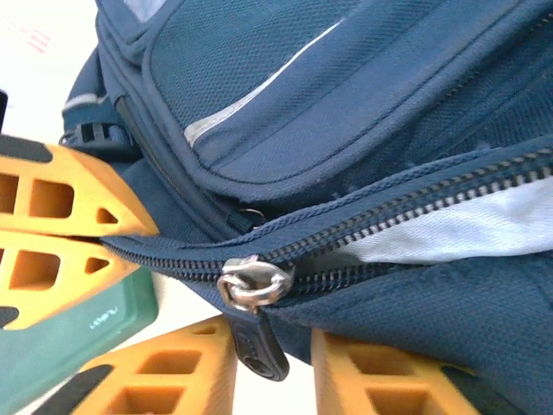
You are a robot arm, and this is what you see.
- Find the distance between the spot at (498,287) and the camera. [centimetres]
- That's 6.4 cm.
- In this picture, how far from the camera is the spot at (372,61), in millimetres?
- About 99 mm.
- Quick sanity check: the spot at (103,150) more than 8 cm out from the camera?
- yes
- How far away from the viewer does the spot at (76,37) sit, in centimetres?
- Estimated at 47.1 cm.
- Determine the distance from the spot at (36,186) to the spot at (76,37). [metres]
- Just about 0.490 m.
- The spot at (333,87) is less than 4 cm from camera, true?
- no
